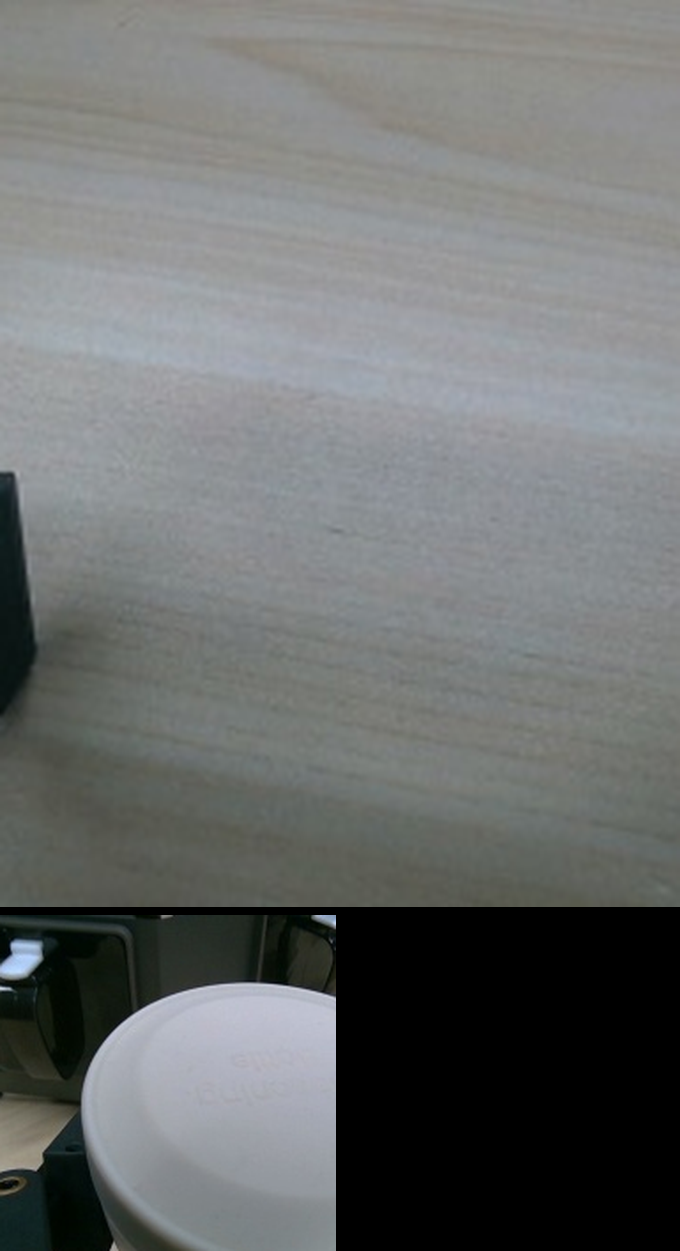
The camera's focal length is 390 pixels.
Comparing how far the white-lidded jar seen at <282, 1145> and the surface at <186, 988> are from the camera, the nearer is the white-lidded jar seen at <282, 1145>.
From the viewpoint of this photo, the surface at <9, 953> is 17 centimetres away.
In camera coordinates, the surface at <99, 1007> has a depth of 19 centimetres.
The photo places the surface at <69, 1057> at a depth of 19 centimetres.
Looking through the camera, the surface at <84, 988> is about 18 centimetres away.
